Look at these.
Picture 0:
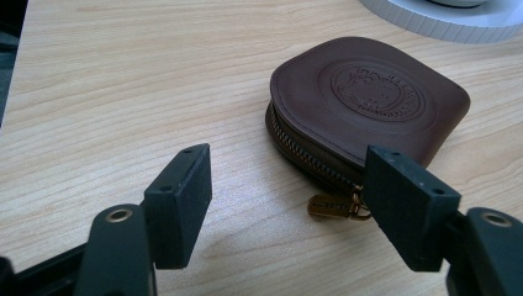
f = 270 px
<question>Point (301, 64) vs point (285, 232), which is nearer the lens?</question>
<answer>point (285, 232)</answer>
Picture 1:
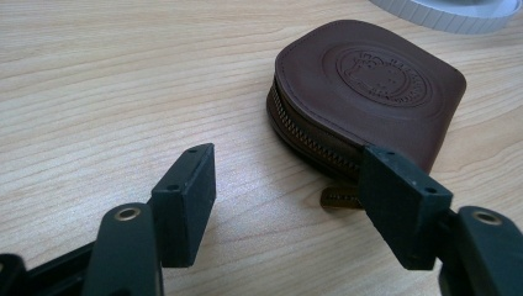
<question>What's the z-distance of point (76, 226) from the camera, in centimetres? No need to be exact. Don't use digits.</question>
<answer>eleven centimetres</answer>
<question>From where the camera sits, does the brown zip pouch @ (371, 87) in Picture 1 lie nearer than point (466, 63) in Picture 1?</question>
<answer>yes</answer>
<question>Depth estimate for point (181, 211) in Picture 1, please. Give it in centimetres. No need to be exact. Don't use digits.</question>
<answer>seven centimetres</answer>
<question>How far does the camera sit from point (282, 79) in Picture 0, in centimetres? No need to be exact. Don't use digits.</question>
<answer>fourteen centimetres</answer>
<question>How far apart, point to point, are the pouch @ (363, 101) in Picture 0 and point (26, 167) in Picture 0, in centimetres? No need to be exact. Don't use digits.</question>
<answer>seventeen centimetres</answer>
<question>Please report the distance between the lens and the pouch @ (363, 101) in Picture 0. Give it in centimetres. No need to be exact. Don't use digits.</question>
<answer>fourteen centimetres</answer>
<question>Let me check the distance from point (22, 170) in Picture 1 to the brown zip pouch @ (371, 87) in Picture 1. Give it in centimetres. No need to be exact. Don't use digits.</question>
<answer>sixteen centimetres</answer>
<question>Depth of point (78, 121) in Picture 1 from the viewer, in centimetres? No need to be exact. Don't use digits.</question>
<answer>thirteen centimetres</answer>
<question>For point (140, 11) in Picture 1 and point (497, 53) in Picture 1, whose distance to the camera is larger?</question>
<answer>point (497, 53) in Picture 1</answer>
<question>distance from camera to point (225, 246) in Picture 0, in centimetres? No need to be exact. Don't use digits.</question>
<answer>twelve centimetres</answer>
